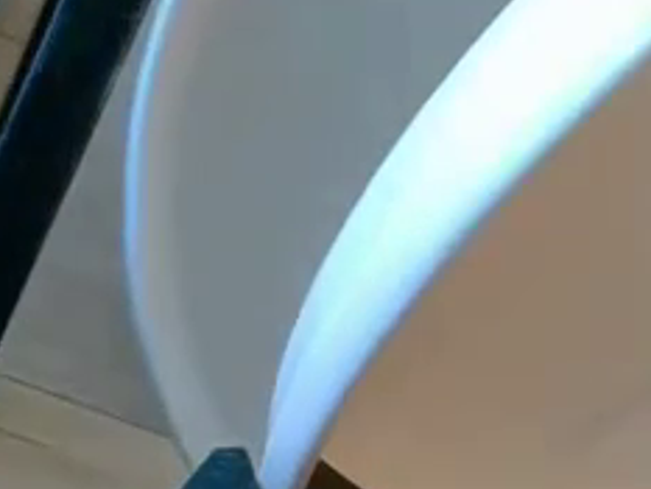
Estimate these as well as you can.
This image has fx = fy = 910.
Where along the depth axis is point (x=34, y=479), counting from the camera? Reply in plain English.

Looking through the camera, point (x=34, y=479) is about 11.9 in away.

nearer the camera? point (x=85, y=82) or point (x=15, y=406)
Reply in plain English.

Out of point (x=85, y=82) and point (x=15, y=406), closest to the camera is point (x=85, y=82).

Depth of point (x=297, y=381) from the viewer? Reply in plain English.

The distance between the lens and point (x=297, y=381) is 3.3 in.

